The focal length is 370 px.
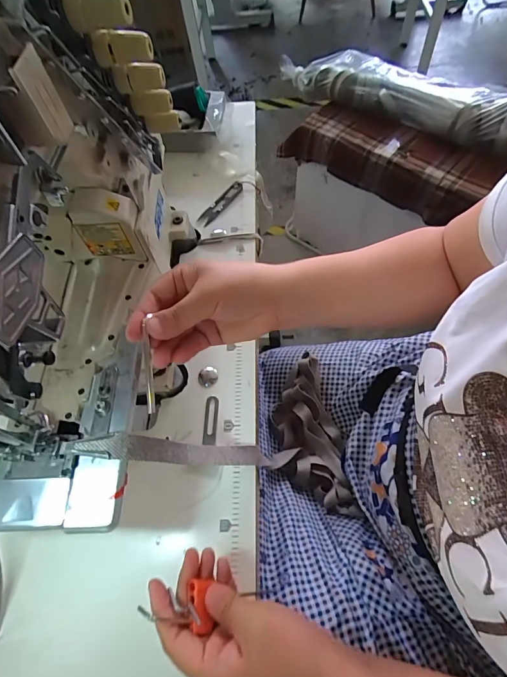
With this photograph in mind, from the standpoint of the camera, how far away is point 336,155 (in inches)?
43.65

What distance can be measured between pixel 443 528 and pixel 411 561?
0.177 m

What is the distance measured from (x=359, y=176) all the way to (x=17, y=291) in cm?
110.5

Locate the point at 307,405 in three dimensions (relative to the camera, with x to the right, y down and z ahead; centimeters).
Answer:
(9.1, 11.0, 60.7)

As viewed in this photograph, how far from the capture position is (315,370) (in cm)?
63.1

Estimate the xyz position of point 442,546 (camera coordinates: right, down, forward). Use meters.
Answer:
(0.132, 0.144, 0.251)

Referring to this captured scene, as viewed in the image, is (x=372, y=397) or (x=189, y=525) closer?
(x=189, y=525)

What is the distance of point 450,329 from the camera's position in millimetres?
283

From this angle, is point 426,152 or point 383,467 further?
point 426,152

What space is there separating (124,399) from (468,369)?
0.271 meters

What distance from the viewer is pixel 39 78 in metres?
0.212

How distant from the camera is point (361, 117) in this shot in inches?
42.88

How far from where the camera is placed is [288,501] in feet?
1.758

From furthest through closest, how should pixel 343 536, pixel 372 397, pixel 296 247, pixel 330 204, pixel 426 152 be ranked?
pixel 296 247 → pixel 330 204 → pixel 426 152 → pixel 372 397 → pixel 343 536

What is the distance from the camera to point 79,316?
0.355 meters

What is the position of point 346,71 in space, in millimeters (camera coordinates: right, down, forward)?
(283, -812, 1088)

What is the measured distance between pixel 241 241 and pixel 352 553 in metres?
0.440

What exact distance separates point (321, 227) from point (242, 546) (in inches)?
46.27

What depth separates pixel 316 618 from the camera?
15.65 inches

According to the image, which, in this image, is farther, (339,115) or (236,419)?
(339,115)

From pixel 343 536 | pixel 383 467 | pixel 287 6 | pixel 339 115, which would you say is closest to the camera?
pixel 383 467

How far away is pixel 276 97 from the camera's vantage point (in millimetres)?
1988

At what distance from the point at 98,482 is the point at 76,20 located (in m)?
0.373
